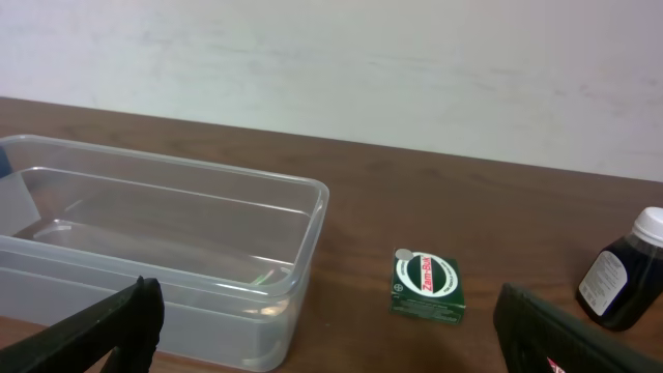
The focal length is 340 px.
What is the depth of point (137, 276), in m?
0.21
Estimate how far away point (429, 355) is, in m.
0.27
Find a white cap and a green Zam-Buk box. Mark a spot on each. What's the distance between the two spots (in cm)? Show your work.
White cap: pixel (650, 225), depth ~ 26.6 cm
Green Zam-Buk box: pixel (425, 284), depth ~ 29.7 cm
Difference across the image ~ 18.0 cm
Depth difference = 29.7 - 26.6 = 3.1 cm
Distance = sqrt(difference across the image**2 + depth difference**2) = sqrt(18.0**2 + 3.1**2) = 18.3 cm
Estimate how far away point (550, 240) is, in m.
0.41
